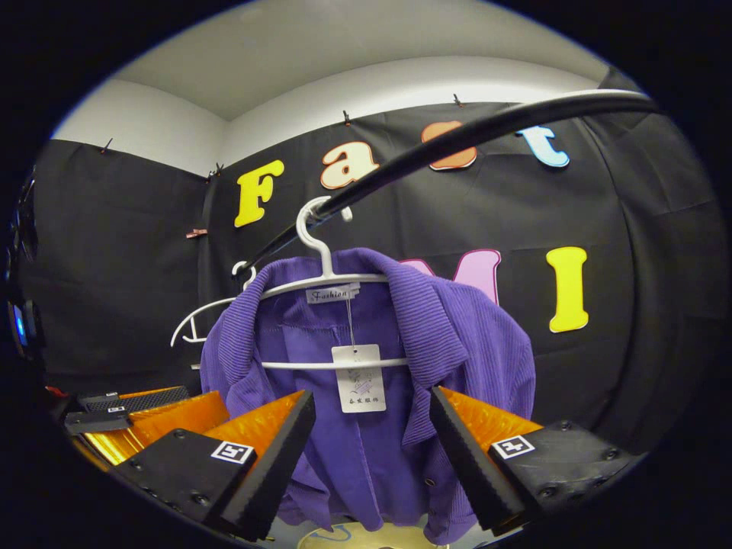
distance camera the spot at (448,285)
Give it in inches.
8.3
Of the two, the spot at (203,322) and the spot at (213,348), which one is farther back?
spot at (203,322)
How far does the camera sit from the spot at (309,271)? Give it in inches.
9.4
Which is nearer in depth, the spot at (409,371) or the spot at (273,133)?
spot at (409,371)
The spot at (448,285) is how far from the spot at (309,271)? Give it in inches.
5.3
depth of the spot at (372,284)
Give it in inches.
8.9
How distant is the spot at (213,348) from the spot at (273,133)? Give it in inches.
68.4
